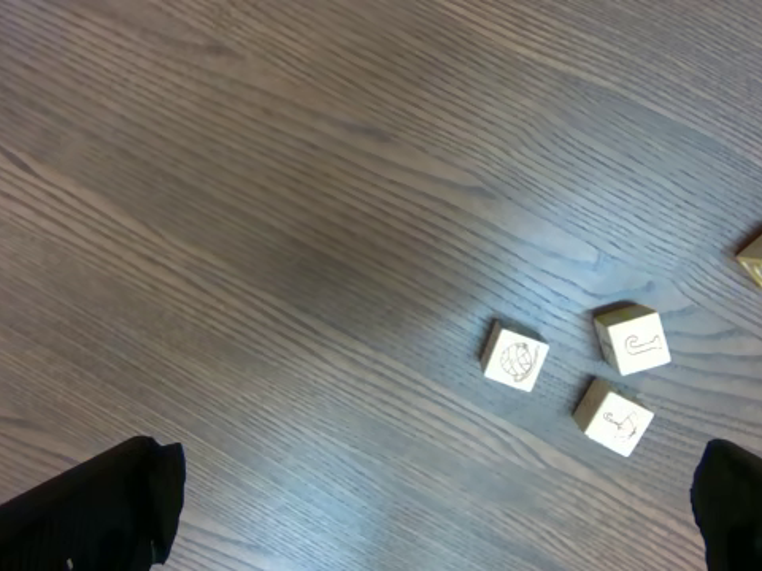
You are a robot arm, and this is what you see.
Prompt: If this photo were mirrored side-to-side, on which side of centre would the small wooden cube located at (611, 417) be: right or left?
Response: left

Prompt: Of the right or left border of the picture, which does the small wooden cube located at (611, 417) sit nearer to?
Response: right

